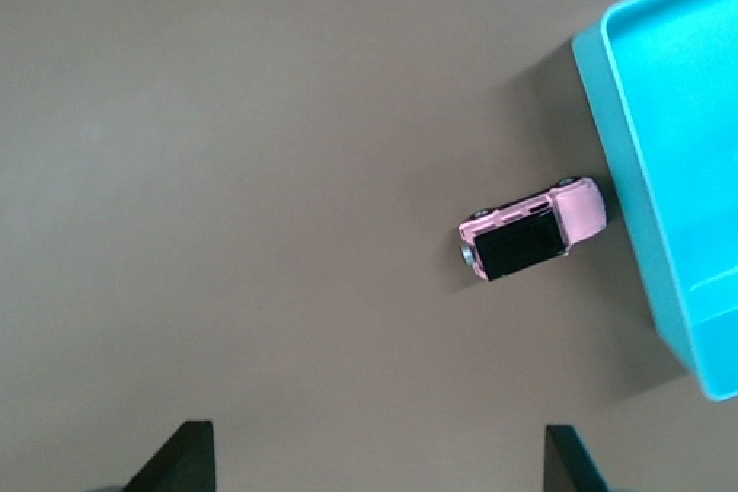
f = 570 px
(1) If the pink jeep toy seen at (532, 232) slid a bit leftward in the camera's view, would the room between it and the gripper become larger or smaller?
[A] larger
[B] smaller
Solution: B
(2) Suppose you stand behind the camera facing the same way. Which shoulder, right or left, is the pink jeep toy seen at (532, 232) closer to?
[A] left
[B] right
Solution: B
